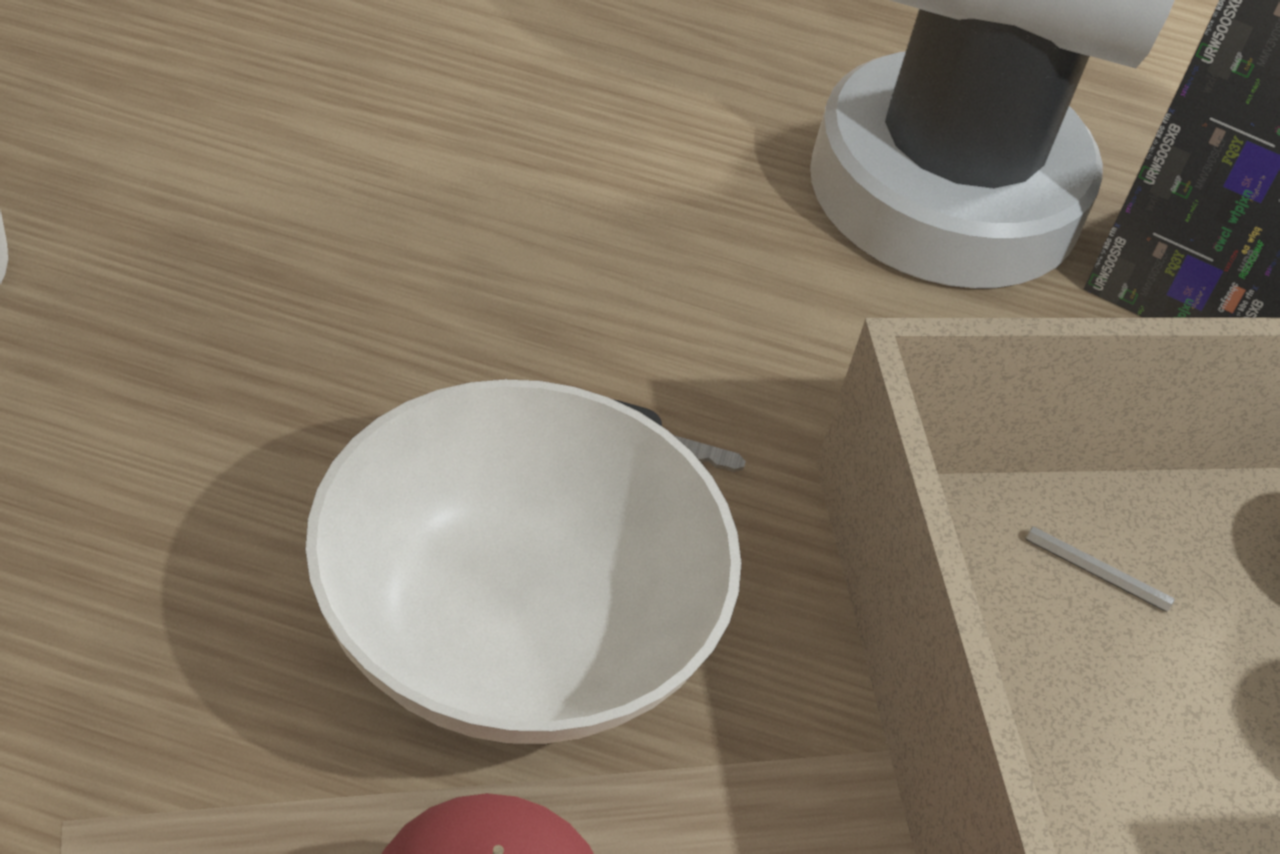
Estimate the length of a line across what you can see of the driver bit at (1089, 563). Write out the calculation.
True size: about 5.3 cm
Edge pixels: (1029, 533), (1171, 605)
Size in pixels = sqrt((1171 - 1029)^2 + (605 - 533)^2) = 159 px
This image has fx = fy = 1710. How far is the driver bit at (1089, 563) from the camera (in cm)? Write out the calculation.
Distance from the camera = focal length * true size / size in pixels = 1710 * 5.3 / 159 = 57.0 cm
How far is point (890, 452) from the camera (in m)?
0.531
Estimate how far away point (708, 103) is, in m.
0.736
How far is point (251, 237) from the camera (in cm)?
64.5
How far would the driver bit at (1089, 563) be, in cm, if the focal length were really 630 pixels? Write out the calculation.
Distance from the camera = focal length * true size / size in pixels = 630 * 5.3 / 159 = 21.0 cm
